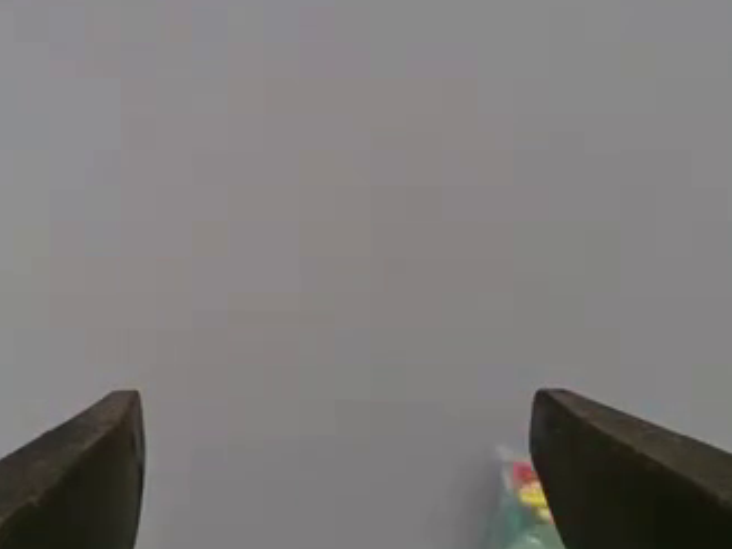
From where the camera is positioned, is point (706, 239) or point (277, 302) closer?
point (277, 302)

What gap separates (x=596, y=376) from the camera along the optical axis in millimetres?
198

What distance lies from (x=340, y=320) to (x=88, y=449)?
11.5 cm

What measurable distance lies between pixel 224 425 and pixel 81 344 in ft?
0.139

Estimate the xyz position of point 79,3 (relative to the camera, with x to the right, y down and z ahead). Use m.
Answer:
(-0.083, -0.079, 0.203)

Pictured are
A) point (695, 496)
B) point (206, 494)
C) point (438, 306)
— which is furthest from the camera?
point (438, 306)

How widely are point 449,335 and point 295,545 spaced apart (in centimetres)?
6.7

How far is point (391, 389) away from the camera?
0.619 feet

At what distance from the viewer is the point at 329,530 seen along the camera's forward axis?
0.579ft

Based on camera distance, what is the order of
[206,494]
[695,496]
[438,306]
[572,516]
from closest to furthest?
1. [695,496]
2. [572,516]
3. [206,494]
4. [438,306]

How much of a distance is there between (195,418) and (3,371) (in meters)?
0.051

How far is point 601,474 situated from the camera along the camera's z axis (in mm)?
90

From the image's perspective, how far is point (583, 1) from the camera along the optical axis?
0.749 ft

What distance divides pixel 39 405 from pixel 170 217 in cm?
6.0

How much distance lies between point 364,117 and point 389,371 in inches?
2.83

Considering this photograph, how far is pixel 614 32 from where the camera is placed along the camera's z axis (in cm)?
22.7

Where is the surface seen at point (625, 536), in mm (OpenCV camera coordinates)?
(29, 30, 85)

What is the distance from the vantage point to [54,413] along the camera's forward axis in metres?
0.173

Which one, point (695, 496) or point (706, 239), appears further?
point (706, 239)

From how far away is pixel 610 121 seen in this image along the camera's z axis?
0.219 m

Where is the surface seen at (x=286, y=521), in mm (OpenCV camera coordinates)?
(-20, 61, 176)

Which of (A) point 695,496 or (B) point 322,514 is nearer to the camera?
(A) point 695,496

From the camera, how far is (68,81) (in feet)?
0.645
